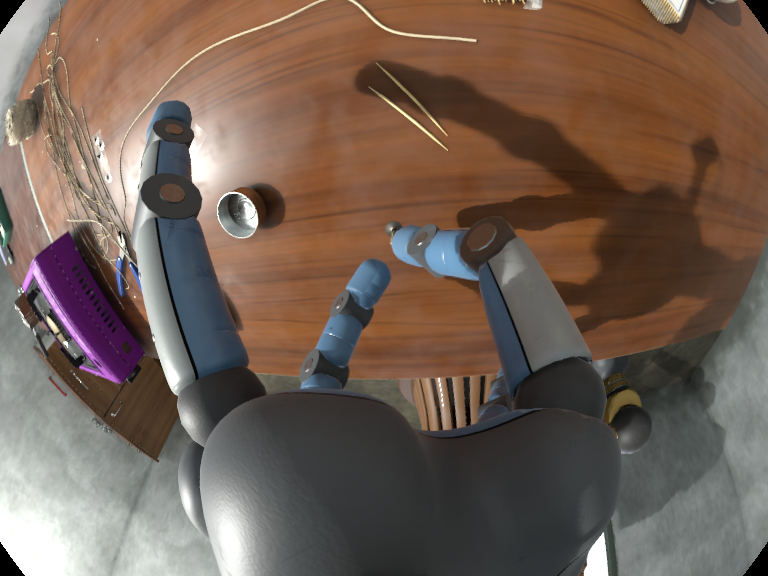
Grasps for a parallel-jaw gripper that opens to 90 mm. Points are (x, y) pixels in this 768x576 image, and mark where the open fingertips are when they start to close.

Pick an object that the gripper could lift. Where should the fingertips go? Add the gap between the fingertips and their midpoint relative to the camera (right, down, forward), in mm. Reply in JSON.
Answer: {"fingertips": [[246, 209], [271, 193]], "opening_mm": 28, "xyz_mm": [-95, -66, 189]}

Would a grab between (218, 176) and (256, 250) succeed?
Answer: Yes

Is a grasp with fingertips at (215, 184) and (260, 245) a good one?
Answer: Yes

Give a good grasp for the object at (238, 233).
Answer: [[216, 176], [254, 251]]

